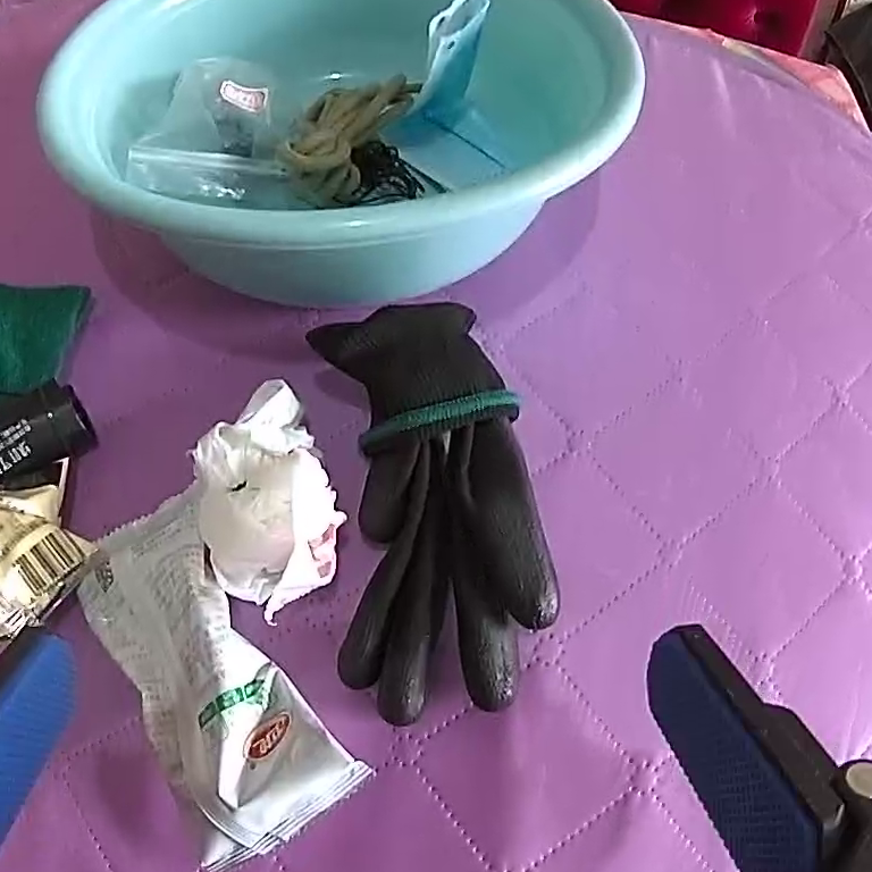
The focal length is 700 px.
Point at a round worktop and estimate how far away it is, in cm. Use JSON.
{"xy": [778, 438], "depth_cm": 26.5}
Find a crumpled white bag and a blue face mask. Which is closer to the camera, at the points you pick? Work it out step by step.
Crumpled white bag: pixel (267, 506), depth ≈ 22.1 cm
Blue face mask: pixel (454, 58), depth ≈ 30.3 cm
Compare the depths: 22.1 < 30.3
Closer: crumpled white bag
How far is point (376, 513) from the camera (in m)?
0.244
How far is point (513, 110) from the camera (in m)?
0.351
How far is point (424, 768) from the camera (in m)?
0.218
